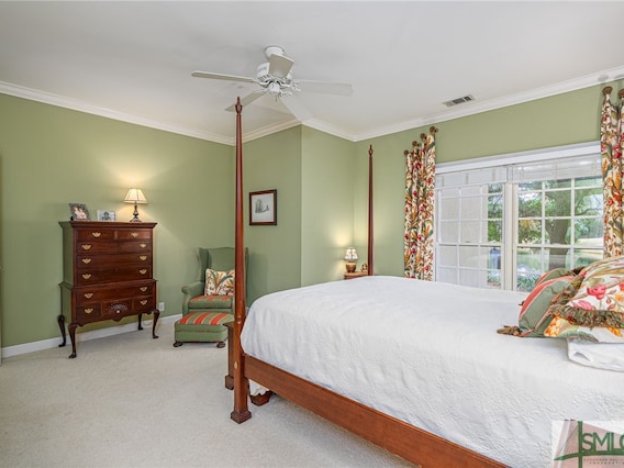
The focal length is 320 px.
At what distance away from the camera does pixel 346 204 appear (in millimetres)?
4939

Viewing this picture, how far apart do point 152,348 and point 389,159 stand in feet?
12.6

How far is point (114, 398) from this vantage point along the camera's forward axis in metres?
2.57

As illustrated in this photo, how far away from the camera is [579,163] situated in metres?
3.26

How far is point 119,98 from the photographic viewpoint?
3667 mm

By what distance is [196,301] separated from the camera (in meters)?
3.95

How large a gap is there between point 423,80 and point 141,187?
145 inches

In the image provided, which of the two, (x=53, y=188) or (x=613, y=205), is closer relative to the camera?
(x=613, y=205)

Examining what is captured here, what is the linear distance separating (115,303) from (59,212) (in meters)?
1.24

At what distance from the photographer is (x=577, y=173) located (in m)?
3.28

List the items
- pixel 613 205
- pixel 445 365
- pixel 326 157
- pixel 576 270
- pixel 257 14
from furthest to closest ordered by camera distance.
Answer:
1. pixel 326 157
2. pixel 613 205
3. pixel 257 14
4. pixel 576 270
5. pixel 445 365

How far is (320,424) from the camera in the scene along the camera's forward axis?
2218 millimetres

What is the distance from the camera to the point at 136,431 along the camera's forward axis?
2153 millimetres

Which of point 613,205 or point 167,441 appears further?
point 613,205

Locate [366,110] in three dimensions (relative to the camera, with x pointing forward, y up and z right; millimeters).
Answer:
(3996, 1521, 671)

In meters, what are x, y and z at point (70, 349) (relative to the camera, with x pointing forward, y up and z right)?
(3.60, -1.28, -2.66)

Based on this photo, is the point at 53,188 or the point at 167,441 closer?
the point at 167,441

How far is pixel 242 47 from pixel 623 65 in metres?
3.35

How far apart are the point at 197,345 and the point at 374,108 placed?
3.50 m

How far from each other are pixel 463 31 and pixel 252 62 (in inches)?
67.6

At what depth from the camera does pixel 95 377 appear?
116 inches

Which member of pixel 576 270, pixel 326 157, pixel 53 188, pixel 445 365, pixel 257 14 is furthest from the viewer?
pixel 326 157

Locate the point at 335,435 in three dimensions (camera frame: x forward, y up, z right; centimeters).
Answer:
(210, -130, 15)
